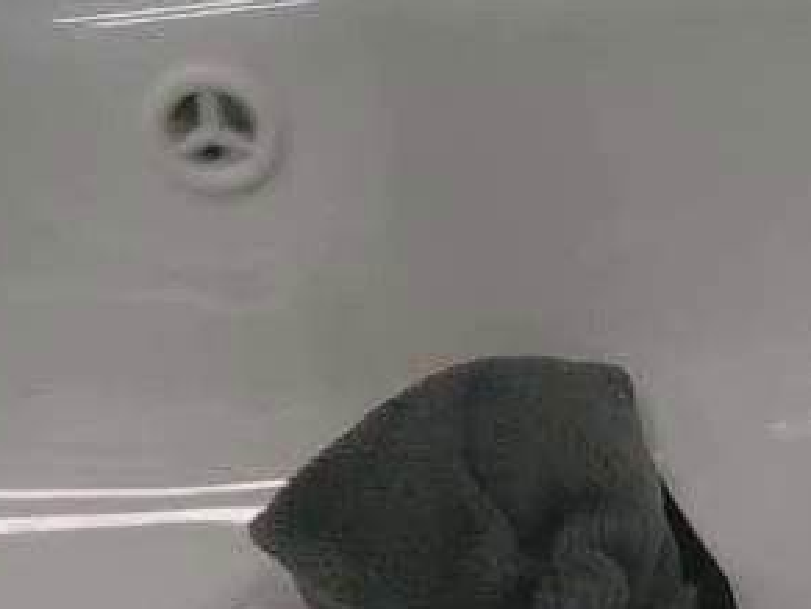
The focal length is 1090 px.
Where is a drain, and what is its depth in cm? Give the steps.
Pixel: (212, 120)
Opposite edges: (148, 130), (276, 130)
Size in pixels = 276 − 148 = 128 px
True size ≈ 2.7 cm
Distance from the camera = focal length × true size ÷ size in pixels = 1090 × 2.7 ÷ 128 = 23.0 cm
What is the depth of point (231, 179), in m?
0.24
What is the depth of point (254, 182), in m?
0.24
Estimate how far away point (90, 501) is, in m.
0.27
